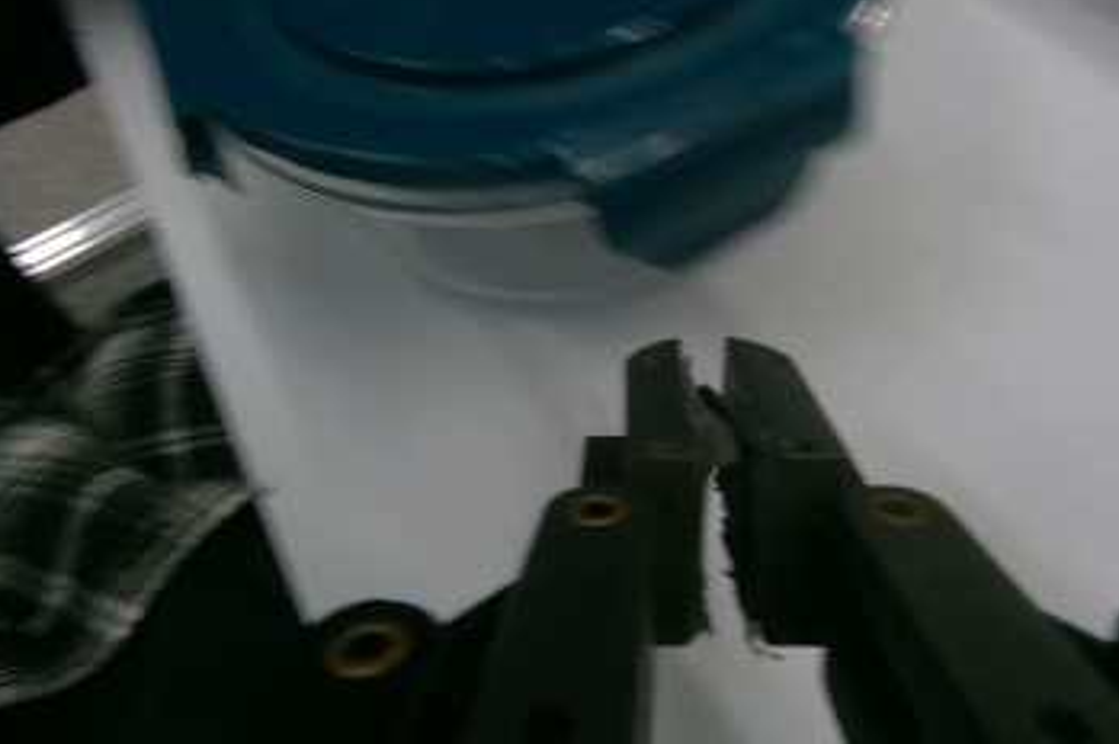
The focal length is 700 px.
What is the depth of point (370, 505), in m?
0.15
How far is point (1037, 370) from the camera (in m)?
0.15
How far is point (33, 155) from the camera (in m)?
1.22
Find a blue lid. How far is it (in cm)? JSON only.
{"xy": [405, 78], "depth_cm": 11.6}
